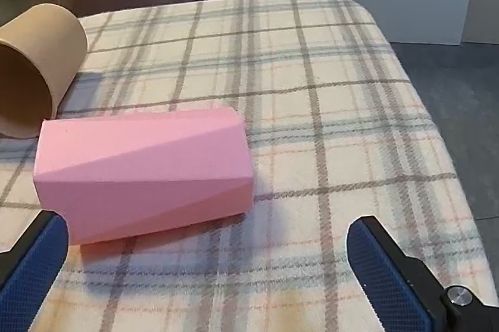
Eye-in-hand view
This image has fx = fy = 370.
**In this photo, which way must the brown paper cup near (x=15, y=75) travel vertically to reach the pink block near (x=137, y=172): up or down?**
down

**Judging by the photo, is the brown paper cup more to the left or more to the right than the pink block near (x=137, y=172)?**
left

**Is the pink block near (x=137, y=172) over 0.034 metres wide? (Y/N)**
Y

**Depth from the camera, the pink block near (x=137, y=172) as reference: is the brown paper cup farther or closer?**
farther

